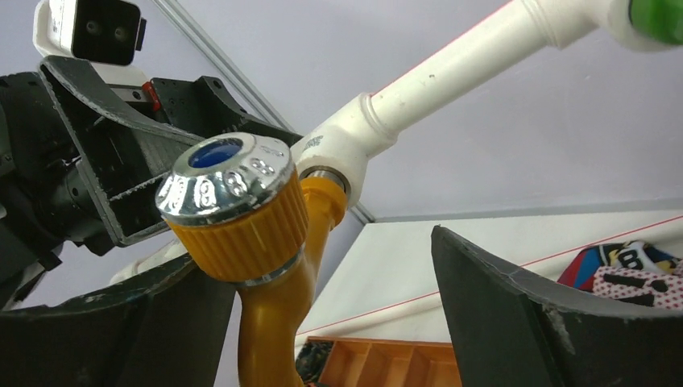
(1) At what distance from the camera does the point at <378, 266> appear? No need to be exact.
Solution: Roughly 77 centimeters
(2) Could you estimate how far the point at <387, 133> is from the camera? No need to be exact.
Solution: Roughly 18 centimeters
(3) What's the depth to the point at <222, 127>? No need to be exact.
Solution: Roughly 26 centimeters
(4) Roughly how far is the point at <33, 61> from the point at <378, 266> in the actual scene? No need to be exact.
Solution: Roughly 76 centimeters
